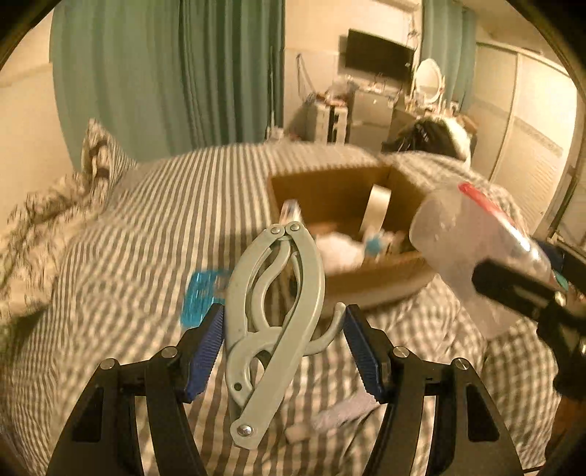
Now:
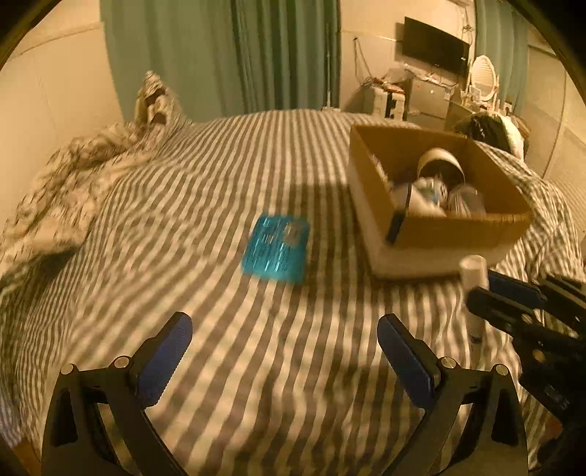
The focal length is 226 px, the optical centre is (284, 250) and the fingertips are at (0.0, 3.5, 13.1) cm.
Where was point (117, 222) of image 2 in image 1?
[75, 287]
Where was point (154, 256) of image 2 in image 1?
[110, 321]
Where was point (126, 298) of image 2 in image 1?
[95, 363]
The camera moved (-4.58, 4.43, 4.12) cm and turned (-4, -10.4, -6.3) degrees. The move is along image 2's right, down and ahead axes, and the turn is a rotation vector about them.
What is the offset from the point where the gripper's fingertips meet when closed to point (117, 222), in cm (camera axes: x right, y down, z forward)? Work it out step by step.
Same point in image 1: (75, 287)
Lens distortion: too large to triangulate
Estimated depth ≈ 24.8 cm
Right of the camera ≈ -23.1 cm
Down from the camera ≈ -3.9 cm
From the fingertips = (right, down, depth) - fingertips = (-23.1, -3.9, 24.8) - (0.0, 3.5, 13.1) = (-23.1, -7.4, 11.7) cm
Is that point where the fingertips would close? no
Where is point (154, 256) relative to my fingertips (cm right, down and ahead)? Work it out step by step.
Same point in image 1: (110, 321)
Lens distortion: too large to triangulate
Estimated depth ≈ 20.3 cm
Right of the camera ≈ -13.2 cm
Down from the camera ≈ 0.5 cm
From the fingertips = (right, down, depth) - fingertips = (-13.2, 0.5, 20.3) - (0.0, 3.5, 13.1) = (-13.2, -3.0, 7.2) cm
Is that point where the fingertips would close? no
